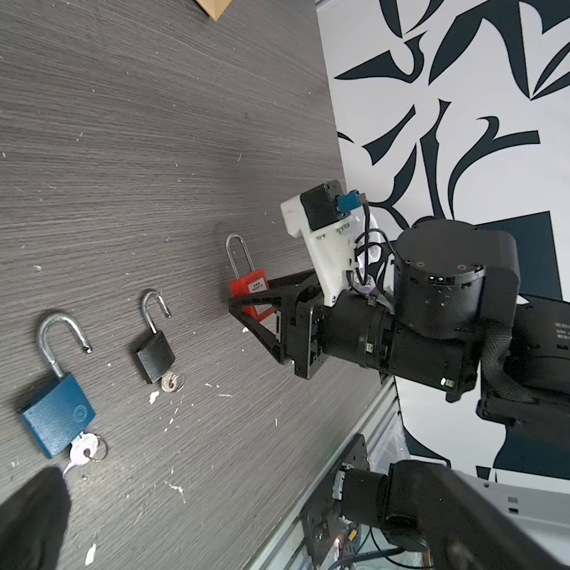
1. Excluding the object nearer the left edge of the view, which one remains, the red padlock @ <247, 284> or the blue lock @ <58, 416>?
The red padlock.
2. In a horizontally flipped copy of this photo, which side of the red padlock @ <247, 284> would the blue lock @ <58, 416> be on: right or left?
Right.
3. Suppose a radar at the camera lens pinged once. Would the echo off the red padlock @ <247, 284> arrive before the echo off the blue lock @ <58, 416>?
No.
